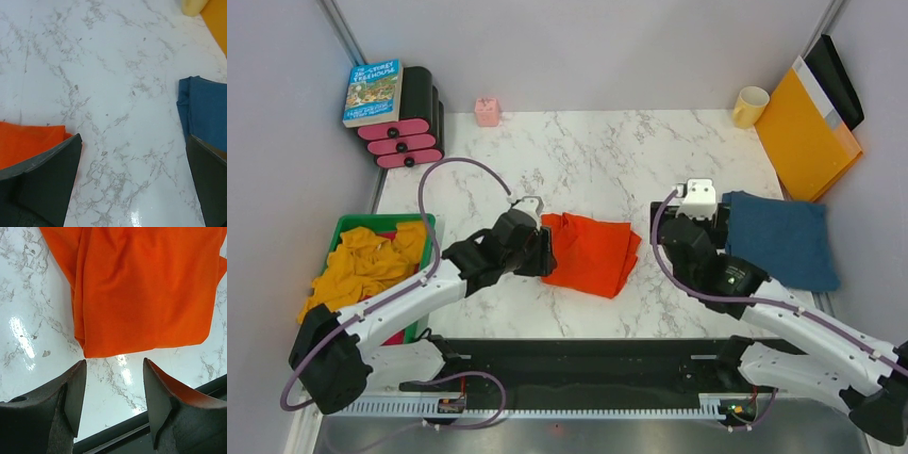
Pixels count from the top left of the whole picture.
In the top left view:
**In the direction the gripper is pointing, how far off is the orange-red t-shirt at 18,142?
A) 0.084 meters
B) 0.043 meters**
A

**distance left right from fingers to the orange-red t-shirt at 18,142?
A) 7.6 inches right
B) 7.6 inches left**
B

